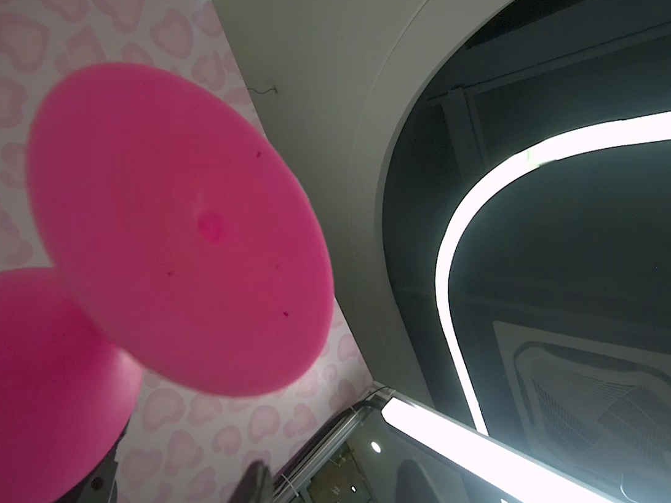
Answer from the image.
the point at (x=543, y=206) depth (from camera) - 1.98 metres.
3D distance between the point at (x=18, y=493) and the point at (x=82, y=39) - 0.65 metres.
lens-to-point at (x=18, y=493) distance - 0.16 metres.
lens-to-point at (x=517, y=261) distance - 2.19 metres.
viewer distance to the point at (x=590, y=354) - 2.01 metres.
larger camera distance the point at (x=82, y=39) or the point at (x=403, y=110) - The point at (x=403, y=110).
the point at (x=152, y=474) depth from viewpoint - 0.71 metres.
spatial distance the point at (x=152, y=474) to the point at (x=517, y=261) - 1.98 metres.
